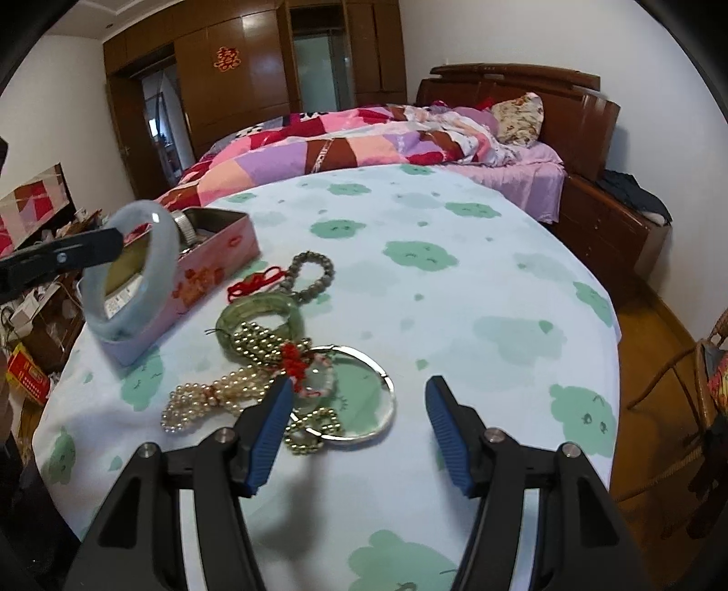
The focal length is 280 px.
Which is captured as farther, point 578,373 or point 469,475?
point 578,373

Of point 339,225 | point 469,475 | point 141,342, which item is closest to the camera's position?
point 469,475

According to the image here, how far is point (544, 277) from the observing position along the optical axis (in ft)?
0.671

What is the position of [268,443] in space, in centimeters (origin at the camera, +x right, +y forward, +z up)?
(-2.9, 8.2, -4.4)

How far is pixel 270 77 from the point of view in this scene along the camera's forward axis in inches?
86.66

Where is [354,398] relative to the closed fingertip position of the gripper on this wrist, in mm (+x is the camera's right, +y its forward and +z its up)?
(-1, 28, -15)

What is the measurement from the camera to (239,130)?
99.10 inches

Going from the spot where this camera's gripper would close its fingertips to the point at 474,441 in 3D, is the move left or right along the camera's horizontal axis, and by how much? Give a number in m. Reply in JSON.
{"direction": "right", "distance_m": 0.035}

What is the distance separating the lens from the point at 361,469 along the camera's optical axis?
0.125m

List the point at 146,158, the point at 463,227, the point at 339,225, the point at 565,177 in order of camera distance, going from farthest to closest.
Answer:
the point at 146,158
the point at 565,177
the point at 339,225
the point at 463,227

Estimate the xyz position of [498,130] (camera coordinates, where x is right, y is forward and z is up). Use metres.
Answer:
(0.766, 1.110, 0.960)

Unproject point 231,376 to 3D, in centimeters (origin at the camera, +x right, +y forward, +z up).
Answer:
(-8.1, 16.7, -4.3)

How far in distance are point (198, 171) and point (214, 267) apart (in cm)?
126.8

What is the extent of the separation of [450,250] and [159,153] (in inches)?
177.14

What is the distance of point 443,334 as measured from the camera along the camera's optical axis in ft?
0.599

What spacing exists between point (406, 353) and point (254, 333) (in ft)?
0.329

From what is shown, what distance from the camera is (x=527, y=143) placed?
103.5cm

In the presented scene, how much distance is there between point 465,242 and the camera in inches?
10.19

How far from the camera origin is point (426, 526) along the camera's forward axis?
96 mm

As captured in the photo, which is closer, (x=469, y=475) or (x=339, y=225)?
(x=469, y=475)

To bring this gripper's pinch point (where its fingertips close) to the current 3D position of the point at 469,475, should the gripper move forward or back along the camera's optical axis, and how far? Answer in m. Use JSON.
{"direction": "back", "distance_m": 0.066}

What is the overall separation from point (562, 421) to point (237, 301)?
0.797ft

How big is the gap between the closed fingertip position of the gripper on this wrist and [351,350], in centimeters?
5.3

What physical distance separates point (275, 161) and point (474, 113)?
112.0 cm

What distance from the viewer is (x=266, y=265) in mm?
275

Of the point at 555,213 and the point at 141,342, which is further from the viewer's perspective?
the point at 555,213

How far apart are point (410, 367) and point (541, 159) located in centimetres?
146.1
